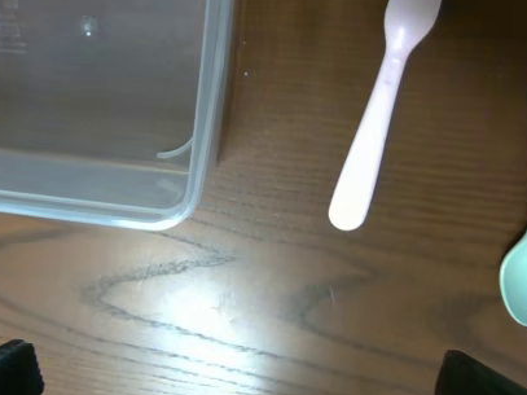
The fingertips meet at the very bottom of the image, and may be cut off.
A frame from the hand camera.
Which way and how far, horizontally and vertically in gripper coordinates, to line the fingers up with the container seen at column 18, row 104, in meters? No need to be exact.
The sideways and vertical offset from the gripper's axis to the container seen at column 18, row 104 is 0.14 m left and 0.03 m up.
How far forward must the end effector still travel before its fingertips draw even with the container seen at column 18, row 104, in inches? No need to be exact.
Counting only the direction the gripper points, the container seen at column 18, row 104 is ahead of the jaw tips by 8 in.
